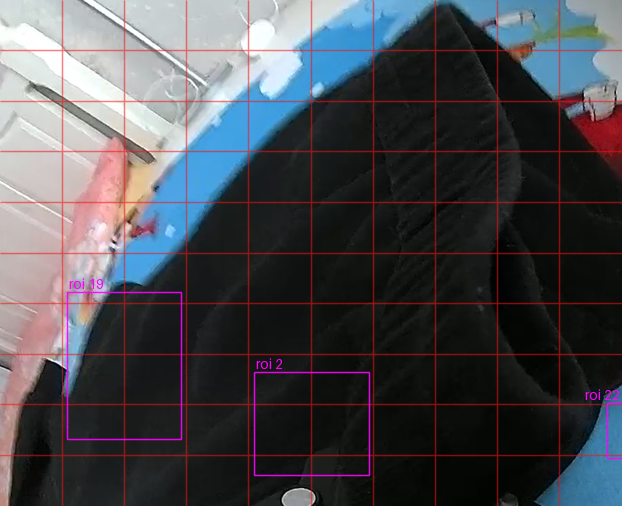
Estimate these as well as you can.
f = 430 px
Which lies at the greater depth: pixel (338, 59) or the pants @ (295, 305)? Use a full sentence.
Between pixel (338, 59) and the pants @ (295, 305), the object deeper in the scene is pixel (338, 59).
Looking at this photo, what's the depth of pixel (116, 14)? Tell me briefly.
Pixel (116, 14) sits 0.677 m from the camera.
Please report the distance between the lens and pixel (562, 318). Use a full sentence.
As far as I can tell, pixel (562, 318) is 0.103 m from the camera.
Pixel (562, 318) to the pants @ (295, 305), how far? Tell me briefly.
Going straight from pixel (562, 318) to the pants @ (295, 305) covers 0.092 m.
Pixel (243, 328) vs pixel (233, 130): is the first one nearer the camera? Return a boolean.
true
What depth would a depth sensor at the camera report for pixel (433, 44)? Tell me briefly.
From the lens, pixel (433, 44) is about 0.142 m away.
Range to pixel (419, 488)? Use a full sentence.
From the viewpoint of this photo, pixel (419, 488) is 0.066 m away.
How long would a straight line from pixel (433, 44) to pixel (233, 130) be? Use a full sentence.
The actual distance between pixel (433, 44) and pixel (233, 130) is close to 0.322 m.
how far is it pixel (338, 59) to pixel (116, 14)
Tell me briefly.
The 3D distance between pixel (338, 59) and pixel (116, 14) comes to 0.612 m.
